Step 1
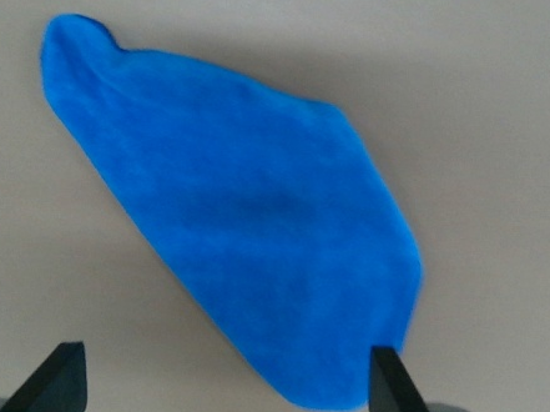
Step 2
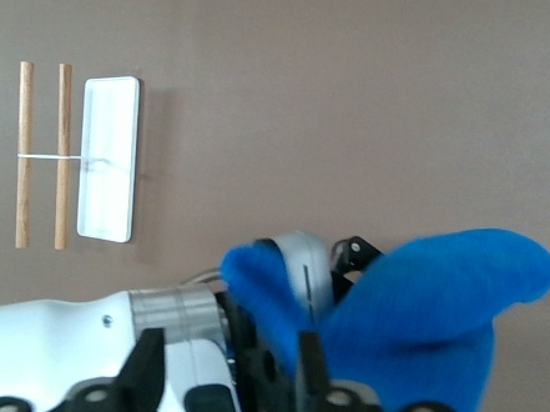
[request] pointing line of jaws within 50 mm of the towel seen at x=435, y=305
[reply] no
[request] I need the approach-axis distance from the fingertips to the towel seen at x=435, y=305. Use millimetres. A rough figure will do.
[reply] about 61 mm
